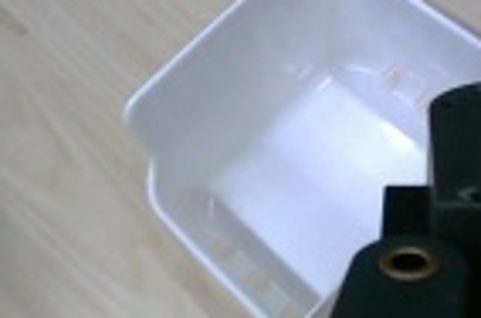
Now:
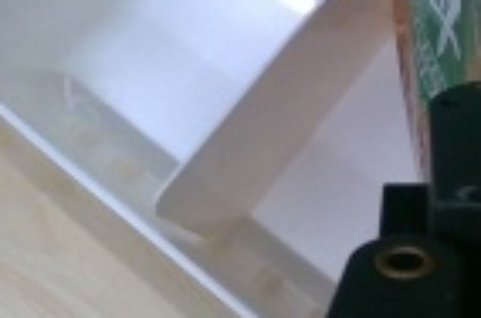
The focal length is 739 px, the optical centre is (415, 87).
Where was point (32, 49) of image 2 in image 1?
[191, 172]
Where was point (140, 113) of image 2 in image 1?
[268, 230]
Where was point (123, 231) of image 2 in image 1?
out of view
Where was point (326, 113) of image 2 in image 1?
hidden
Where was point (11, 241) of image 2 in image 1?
out of view
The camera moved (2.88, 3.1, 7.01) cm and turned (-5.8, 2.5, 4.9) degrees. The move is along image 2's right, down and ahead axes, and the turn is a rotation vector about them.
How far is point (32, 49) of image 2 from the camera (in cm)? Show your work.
Match in image 1: (191, 172)
Lens distortion: small
Corrected for the turn = (191, 172) rotated by (5.8, -2.5, -4.9) degrees = (162, 118)
Parallax in x = 162 - 32 = 130 px
Pixels from centre = 162 - 415 = -253 px
Depth = (focal length × move right - pixels from centre × move ahead) / parallax = (739 × 2.88 - (-253) × 7.01) / 130 = (2128.32 - (-1773.53)) / 130 = 3901.85 / 130 = 30.0 cm
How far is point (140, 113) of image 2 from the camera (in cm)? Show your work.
Match in image 1: (268, 230)
Lens distortion: small
Corrected for the turn = (268, 230) rotated by (5.8, -2.5, -4.9) degrees = (246, 168)
Parallax in x = 246 - 140 = 106 px
Pixels from centre = 246 - 415 = -169 px
Depth = (focal length × move right - pixels from centre × move ahead) / parallax = (739 × 2.88 - (-169) × 7.01) / 106 = (2128.32 - (-1184.69)) / 106 = 3313.01 / 106 = 31.3 cm
